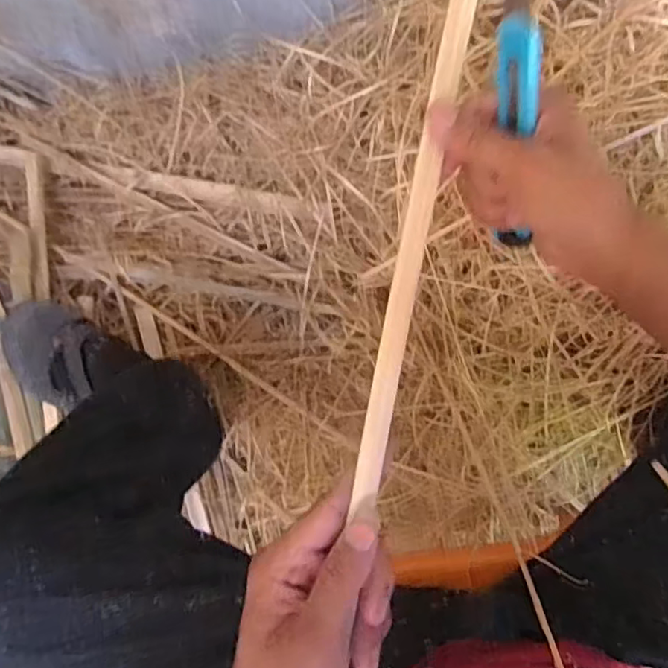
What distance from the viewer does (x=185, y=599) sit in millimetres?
441

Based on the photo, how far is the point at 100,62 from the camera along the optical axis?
91.6cm

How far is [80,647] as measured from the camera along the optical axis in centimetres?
40.1

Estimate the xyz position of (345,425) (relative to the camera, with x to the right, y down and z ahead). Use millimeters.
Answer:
(21, 119, 772)

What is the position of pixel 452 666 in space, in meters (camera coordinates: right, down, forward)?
(0.093, 0.255, 0.441)

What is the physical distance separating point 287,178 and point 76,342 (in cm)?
34.8

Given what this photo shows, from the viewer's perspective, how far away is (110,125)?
926 mm

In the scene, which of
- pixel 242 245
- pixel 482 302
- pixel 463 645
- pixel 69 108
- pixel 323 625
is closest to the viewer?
pixel 323 625

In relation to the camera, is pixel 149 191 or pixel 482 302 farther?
pixel 149 191

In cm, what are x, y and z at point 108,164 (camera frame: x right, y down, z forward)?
(-32.2, -24.8, 94.0)

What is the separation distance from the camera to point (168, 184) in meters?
0.90

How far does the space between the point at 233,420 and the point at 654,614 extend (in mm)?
582

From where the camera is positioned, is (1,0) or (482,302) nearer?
(482,302)

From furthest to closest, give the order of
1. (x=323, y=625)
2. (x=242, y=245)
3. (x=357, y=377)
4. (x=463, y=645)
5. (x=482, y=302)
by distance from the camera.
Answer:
1. (x=242, y=245)
2. (x=357, y=377)
3. (x=482, y=302)
4. (x=463, y=645)
5. (x=323, y=625)

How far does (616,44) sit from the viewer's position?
459 millimetres

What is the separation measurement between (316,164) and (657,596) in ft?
1.94

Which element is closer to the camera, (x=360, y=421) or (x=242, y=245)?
(x=360, y=421)

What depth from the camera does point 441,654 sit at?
1.485 ft

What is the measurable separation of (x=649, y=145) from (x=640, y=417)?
1.059ft

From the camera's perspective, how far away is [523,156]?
0.28 meters

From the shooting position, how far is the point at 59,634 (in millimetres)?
396

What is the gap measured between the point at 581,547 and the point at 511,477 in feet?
0.64

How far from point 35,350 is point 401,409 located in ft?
1.64
